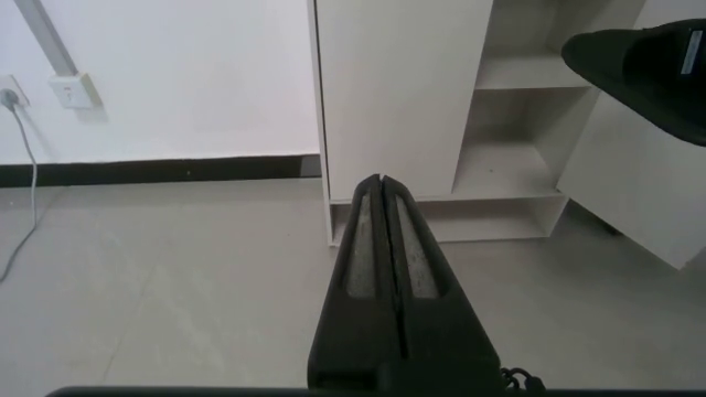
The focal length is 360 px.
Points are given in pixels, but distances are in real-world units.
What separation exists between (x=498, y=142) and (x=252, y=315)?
1.874 feet

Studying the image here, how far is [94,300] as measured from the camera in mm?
620

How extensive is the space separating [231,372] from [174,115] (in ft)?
1.710

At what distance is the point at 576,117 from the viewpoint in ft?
1.880

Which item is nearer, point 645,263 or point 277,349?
point 277,349

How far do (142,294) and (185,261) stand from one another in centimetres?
8.8

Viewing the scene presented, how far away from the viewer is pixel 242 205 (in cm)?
79.4

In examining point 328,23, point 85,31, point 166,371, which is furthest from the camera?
point 85,31

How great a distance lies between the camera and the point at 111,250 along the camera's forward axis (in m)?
0.701

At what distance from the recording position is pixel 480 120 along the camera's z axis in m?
0.785

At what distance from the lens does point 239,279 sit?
2.130ft

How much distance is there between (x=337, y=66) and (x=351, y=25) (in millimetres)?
52

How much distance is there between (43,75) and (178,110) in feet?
0.796

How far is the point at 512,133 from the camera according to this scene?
0.753m

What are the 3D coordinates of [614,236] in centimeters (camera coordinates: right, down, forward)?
(53.8, 7.1, 72.8)

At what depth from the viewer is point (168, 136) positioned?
0.781 meters

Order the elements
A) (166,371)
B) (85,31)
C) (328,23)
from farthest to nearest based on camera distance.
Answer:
(85,31), (166,371), (328,23)

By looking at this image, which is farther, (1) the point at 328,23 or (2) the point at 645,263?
(2) the point at 645,263

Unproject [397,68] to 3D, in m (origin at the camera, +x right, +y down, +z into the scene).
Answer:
(0.062, -0.174, 0.472)

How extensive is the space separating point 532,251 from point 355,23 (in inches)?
21.01

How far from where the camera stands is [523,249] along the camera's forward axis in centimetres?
70.1

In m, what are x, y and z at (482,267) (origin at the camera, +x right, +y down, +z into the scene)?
(0.245, 0.122, 0.669)

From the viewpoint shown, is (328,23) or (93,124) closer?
(328,23)
